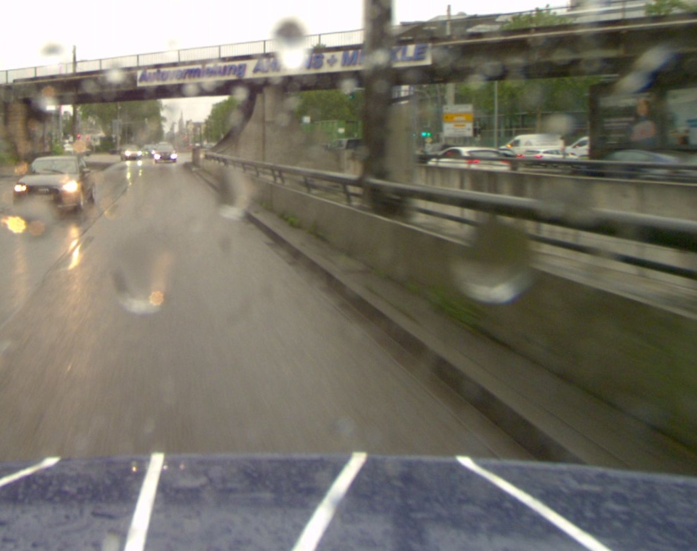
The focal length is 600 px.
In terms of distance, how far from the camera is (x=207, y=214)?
14.1 meters

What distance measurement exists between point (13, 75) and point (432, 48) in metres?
29.9

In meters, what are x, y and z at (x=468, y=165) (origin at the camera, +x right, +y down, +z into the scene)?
(3.72, -3.78, 22.19)

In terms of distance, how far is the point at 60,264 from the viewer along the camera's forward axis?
803 cm

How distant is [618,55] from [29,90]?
36348 mm

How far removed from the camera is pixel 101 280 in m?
7.15

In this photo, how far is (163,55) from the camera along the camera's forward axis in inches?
1337

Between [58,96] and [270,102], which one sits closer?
[270,102]

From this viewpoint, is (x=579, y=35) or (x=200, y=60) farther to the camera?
(x=200, y=60)

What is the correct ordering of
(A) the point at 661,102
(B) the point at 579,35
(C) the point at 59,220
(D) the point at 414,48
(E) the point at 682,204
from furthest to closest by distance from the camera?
1. (A) the point at 661,102
2. (D) the point at 414,48
3. (B) the point at 579,35
4. (E) the point at 682,204
5. (C) the point at 59,220

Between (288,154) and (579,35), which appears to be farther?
(288,154)

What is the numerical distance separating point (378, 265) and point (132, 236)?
18.4 feet

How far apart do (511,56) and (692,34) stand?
245 inches

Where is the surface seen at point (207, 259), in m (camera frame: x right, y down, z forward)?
(-2.09, -0.18, 8.75)

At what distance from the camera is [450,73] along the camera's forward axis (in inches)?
1275

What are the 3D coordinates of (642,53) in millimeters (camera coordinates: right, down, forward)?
(11516, -9356, 28382)

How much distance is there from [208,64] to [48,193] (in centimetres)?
2276

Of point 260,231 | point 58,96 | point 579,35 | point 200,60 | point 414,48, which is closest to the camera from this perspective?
point 260,231

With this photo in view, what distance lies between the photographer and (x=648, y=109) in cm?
3299

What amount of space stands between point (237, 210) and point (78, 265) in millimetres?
6369

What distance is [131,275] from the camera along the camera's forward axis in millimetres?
7501

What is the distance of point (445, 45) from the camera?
2927 cm

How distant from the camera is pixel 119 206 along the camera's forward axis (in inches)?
613
